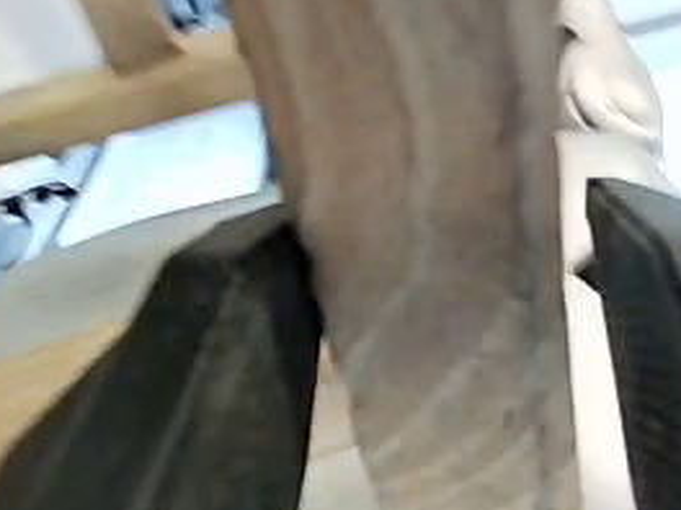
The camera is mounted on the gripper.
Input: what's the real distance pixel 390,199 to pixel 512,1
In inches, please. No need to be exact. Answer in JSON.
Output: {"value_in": 1}
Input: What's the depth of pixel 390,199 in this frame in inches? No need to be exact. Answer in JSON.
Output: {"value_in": 3}
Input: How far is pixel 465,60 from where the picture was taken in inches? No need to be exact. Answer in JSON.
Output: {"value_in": 3}
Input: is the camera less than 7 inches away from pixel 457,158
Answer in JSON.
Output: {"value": true}
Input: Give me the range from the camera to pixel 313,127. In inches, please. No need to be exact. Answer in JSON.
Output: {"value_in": 3}
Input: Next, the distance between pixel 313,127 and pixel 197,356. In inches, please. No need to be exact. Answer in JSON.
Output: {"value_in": 1}
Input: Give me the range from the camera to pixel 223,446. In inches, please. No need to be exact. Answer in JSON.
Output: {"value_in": 3}
